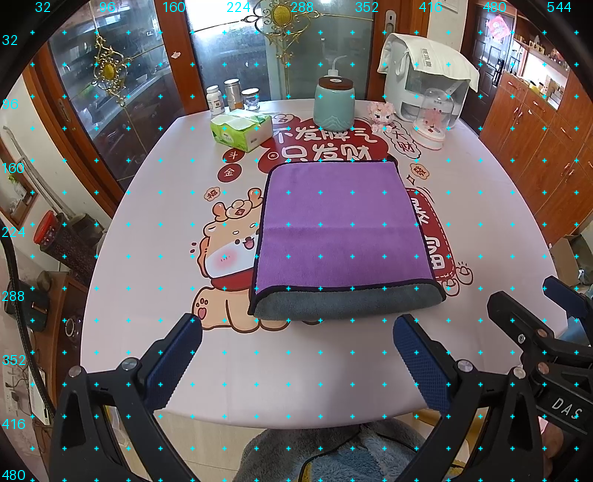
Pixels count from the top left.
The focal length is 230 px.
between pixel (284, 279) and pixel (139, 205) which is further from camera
pixel (139, 205)
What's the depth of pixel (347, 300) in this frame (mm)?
306
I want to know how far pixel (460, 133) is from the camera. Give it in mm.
583
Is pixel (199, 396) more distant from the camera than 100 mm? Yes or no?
Yes
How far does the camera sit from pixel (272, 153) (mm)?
501
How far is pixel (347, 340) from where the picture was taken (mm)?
291
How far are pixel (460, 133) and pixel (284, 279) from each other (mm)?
814
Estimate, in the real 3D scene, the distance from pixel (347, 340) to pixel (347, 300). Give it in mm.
57
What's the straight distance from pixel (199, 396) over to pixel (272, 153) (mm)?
507
